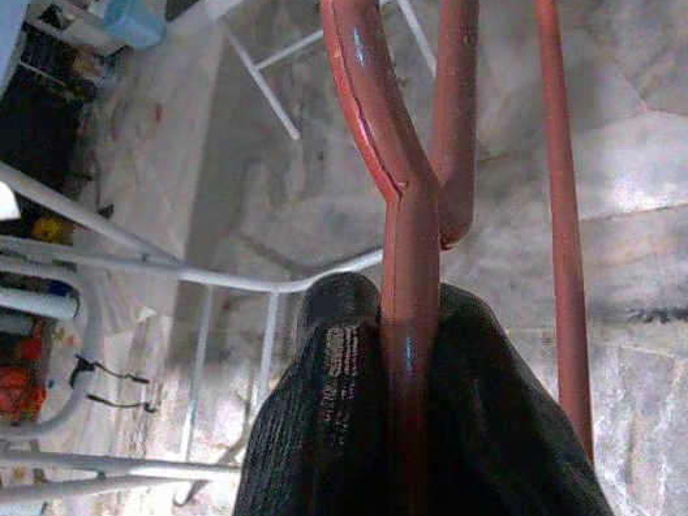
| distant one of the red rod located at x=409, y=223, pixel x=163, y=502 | Pixel x=163, y=502 |
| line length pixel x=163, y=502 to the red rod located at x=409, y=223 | 145.1 cm |
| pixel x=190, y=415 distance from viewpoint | 107.9 cm |
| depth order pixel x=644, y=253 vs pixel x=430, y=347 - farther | Pixel x=644, y=253 |
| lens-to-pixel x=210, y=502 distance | 118.7 cm |
